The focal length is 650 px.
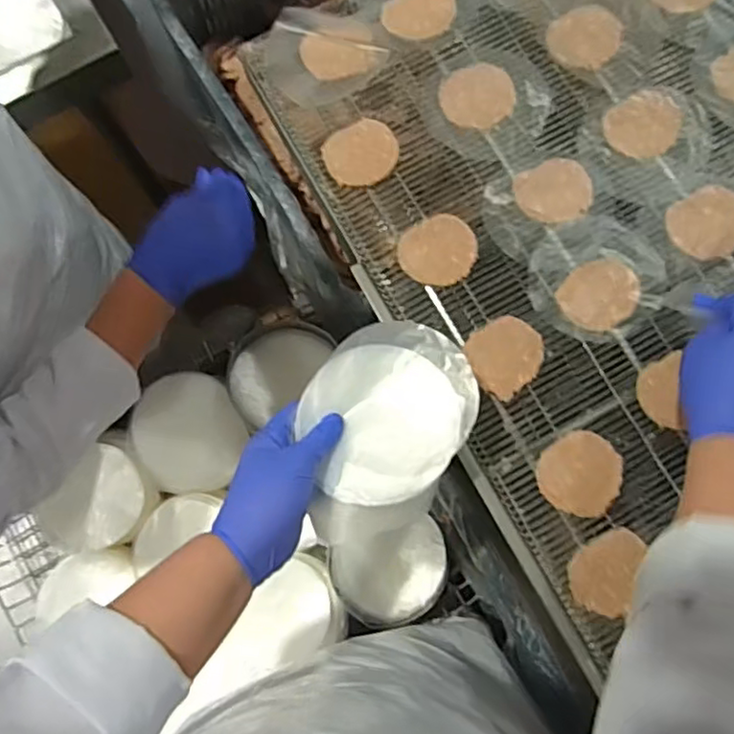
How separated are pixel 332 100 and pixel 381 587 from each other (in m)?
0.529

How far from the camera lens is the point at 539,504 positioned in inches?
22.62

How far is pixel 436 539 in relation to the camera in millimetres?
752

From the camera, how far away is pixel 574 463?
1.872 ft

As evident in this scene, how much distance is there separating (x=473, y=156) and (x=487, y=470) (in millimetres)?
301

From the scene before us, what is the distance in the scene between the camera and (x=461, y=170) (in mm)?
636

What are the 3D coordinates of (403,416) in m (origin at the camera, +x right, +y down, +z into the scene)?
(0.028, 0.038, 0.502)

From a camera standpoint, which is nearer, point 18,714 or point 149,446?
point 18,714

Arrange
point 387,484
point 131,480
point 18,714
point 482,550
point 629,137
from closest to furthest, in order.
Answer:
1. point 18,714
2. point 387,484
3. point 629,137
4. point 482,550
5. point 131,480

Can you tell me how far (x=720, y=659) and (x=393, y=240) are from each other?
0.428m

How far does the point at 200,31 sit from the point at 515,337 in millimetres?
666

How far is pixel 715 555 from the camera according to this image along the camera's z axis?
1.270 ft

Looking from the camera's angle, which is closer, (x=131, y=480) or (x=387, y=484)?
(x=387, y=484)

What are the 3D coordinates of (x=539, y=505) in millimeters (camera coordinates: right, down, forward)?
(152, 122, 574)

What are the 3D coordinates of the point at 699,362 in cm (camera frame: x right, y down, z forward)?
(24.4, -0.3, 47.9)

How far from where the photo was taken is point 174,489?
809mm

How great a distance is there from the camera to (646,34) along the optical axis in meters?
0.650

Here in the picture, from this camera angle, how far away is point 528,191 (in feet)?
2.044

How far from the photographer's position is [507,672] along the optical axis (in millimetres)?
698

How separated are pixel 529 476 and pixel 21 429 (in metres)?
0.434

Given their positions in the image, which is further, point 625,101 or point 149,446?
point 149,446

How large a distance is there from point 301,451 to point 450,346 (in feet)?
0.467

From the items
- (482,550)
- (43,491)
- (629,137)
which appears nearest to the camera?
(43,491)
